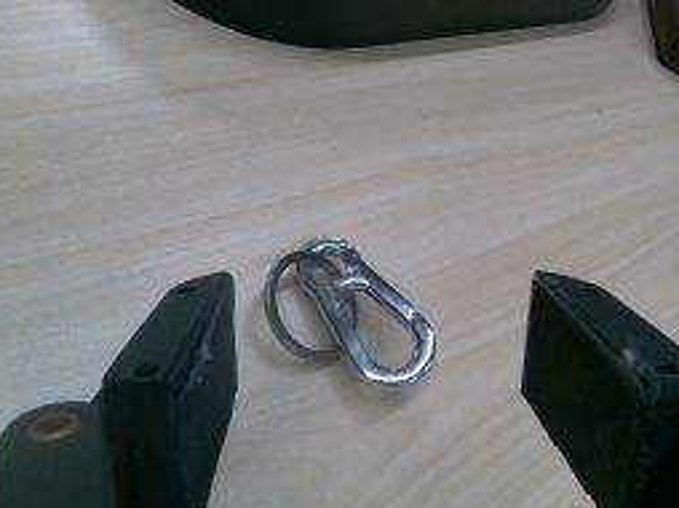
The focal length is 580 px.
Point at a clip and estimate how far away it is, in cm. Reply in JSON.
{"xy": [356, 311], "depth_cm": 16.6}
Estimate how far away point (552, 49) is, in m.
0.270
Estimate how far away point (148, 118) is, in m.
0.173
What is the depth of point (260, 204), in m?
0.173
